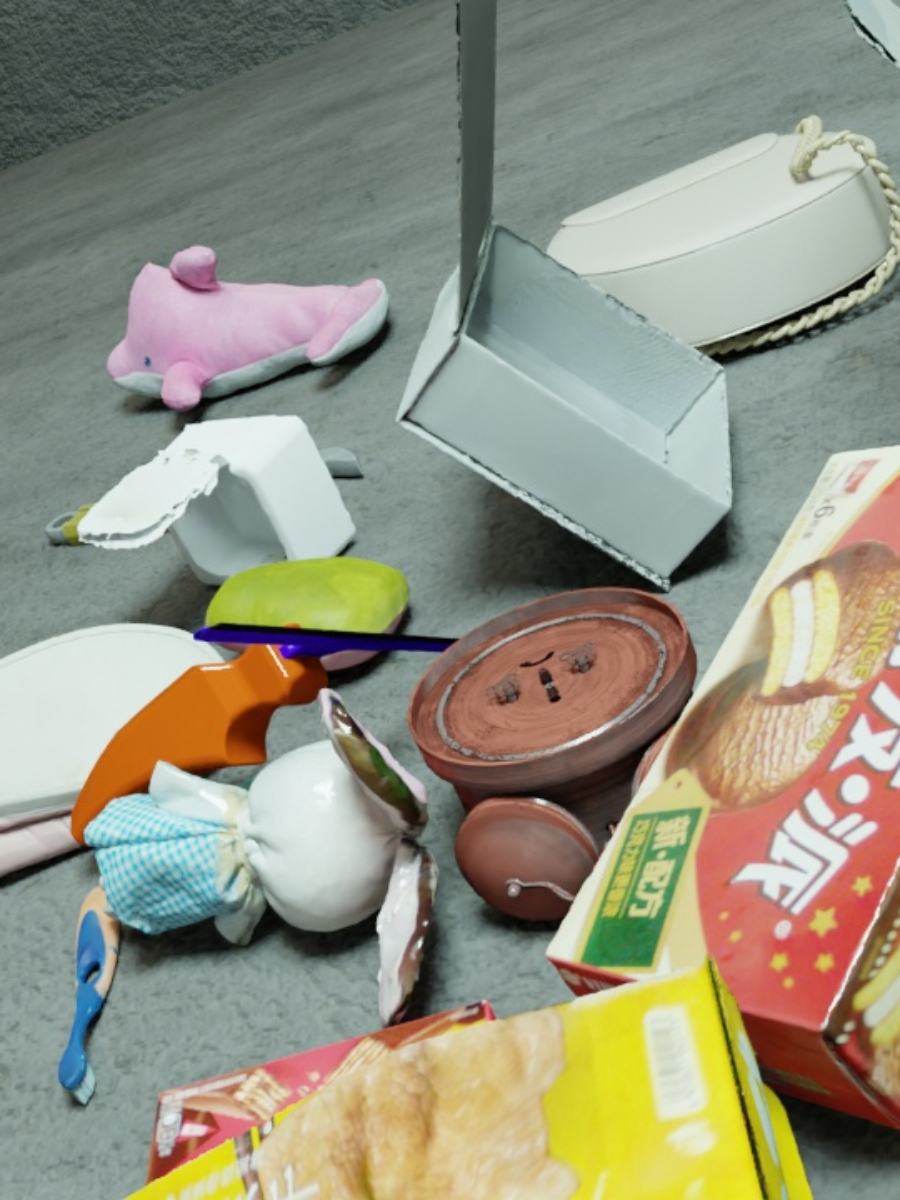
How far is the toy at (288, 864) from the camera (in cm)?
65.1
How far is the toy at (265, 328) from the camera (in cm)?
125.8
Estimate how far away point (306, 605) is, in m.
0.81
